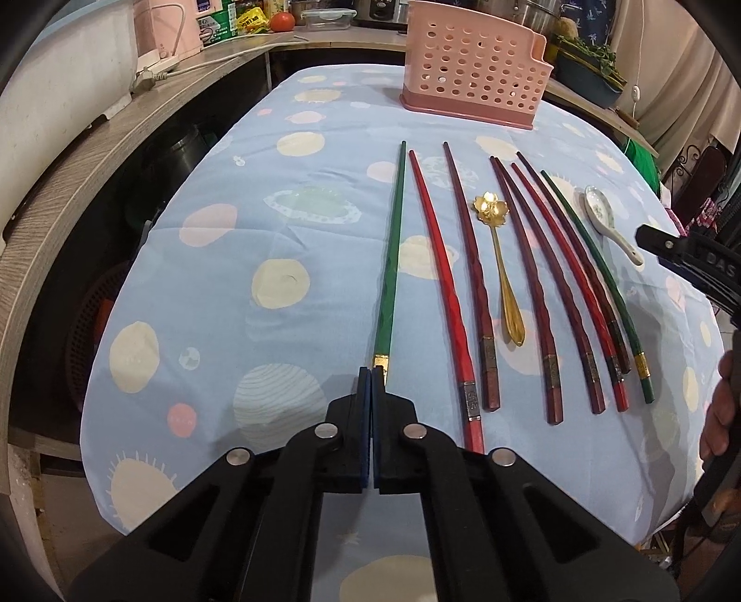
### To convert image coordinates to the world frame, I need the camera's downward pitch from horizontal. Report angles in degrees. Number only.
61

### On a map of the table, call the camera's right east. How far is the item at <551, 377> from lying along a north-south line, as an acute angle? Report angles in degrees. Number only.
9

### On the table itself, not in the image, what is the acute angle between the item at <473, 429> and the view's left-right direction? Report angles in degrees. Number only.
83

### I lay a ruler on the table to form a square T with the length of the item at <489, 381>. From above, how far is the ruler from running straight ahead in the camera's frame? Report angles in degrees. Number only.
89

